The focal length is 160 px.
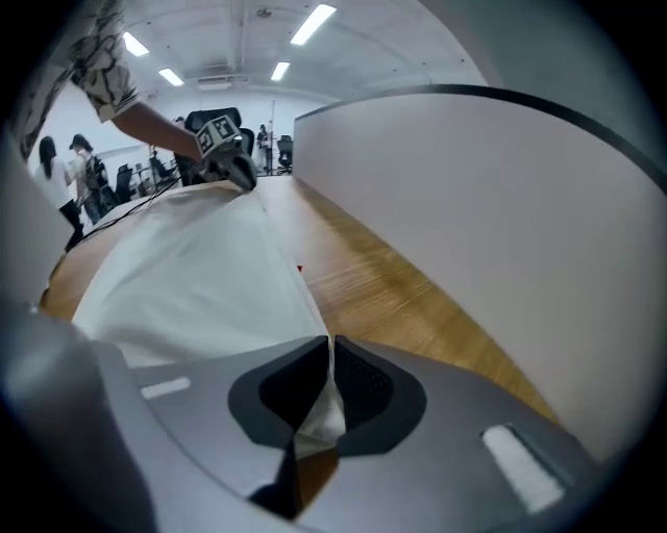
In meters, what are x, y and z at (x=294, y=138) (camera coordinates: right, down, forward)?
(-0.160, -0.506, 0.553)

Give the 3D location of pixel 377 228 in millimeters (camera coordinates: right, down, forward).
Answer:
(80, -57, 274)

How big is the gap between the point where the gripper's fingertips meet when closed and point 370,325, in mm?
49

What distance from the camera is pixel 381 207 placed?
25.5cm

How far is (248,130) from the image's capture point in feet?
2.515

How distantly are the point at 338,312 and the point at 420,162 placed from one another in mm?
211

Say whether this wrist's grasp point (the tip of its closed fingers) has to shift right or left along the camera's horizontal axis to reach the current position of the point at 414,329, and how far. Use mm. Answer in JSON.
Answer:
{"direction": "right", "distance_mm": 84}

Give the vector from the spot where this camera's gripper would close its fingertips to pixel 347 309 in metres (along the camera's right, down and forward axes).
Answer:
(0.021, -0.007, 0.039)

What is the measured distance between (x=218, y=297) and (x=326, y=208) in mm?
280

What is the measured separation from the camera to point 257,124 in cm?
325.4

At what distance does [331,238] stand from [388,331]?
0.158m

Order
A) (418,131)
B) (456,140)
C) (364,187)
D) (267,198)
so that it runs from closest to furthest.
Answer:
1. (456,140)
2. (418,131)
3. (364,187)
4. (267,198)

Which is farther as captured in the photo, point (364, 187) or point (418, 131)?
point (364, 187)

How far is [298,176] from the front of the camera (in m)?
0.588

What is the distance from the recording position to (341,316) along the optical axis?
0.453 feet

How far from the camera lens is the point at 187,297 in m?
0.126

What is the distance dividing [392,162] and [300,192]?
290 mm

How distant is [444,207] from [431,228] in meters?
0.031

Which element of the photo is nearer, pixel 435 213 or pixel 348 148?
pixel 435 213

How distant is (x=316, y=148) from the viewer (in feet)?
1.353

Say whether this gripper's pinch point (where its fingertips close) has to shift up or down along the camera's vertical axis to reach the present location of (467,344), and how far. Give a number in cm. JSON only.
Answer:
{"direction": "down", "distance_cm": 3.2}

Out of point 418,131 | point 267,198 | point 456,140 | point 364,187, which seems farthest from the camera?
point 267,198

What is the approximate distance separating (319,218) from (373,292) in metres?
0.191

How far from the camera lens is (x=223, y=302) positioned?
13.0 cm

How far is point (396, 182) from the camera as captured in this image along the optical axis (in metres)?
0.216

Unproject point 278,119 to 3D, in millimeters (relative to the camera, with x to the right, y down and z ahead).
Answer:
(-1657, -4341, 3741)

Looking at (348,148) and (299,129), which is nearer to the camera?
(348,148)
